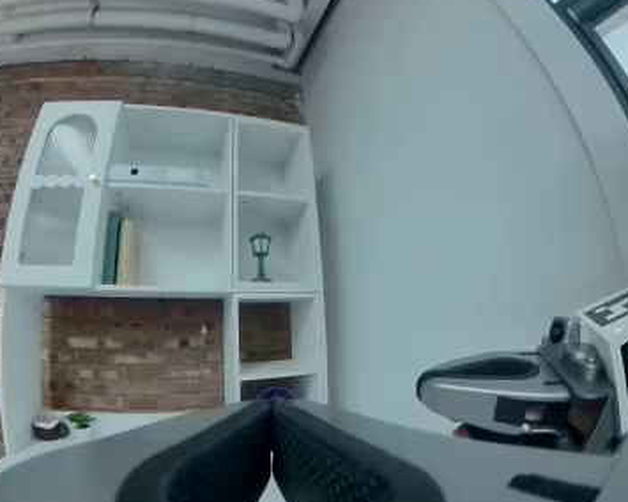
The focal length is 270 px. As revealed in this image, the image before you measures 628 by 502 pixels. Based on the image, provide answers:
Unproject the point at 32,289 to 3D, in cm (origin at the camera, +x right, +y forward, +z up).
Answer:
(-81.3, 52.3, -9.9)

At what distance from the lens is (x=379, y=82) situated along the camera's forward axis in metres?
1.013

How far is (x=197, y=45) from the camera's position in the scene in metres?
1.142

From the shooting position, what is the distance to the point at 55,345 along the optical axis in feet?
2.313

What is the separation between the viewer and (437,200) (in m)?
0.789

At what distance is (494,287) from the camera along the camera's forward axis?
62.0cm

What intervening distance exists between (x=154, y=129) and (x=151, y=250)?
1.571ft

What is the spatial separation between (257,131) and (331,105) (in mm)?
522

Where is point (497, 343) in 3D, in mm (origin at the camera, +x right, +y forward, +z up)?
(460, 590, -218)

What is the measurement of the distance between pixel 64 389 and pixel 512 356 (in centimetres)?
129.1

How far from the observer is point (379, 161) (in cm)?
101.6

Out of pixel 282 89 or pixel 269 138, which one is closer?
pixel 269 138

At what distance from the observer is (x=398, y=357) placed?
86.0 centimetres

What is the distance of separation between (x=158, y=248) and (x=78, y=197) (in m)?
0.362

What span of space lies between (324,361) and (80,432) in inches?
35.27

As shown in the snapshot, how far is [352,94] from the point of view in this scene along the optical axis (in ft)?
3.828

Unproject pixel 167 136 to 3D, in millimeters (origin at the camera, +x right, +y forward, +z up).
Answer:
(-575, 940, 474)

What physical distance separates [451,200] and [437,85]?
0.383 m

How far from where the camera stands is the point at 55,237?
567mm

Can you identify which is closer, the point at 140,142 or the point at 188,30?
the point at 140,142

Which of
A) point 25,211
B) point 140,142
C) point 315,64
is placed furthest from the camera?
point 315,64

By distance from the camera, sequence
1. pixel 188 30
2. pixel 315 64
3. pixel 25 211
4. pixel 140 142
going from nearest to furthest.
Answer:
pixel 25 211, pixel 140 142, pixel 188 30, pixel 315 64

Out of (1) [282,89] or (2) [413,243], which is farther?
(1) [282,89]
